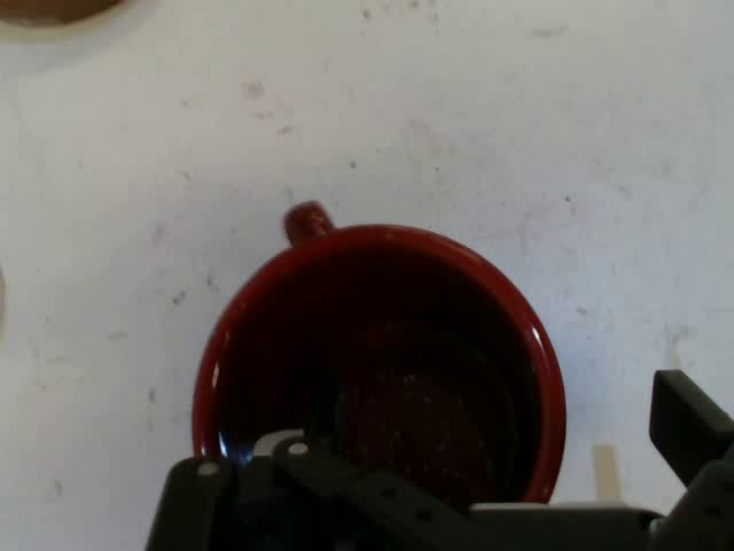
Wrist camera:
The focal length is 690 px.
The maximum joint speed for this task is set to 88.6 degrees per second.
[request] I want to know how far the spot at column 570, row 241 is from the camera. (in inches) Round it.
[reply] 11
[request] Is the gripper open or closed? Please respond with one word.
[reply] Open
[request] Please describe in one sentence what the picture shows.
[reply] The picture shows a dark red mug, viewed from above, on a marked white surface, with the black parts of a gripper in the foreground.
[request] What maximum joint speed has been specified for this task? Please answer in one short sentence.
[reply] The maximum joint speed is 88.6 degrees per second.
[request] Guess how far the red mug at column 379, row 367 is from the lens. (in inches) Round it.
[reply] 11
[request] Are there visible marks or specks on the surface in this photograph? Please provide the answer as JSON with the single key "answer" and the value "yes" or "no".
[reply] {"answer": "yes"}
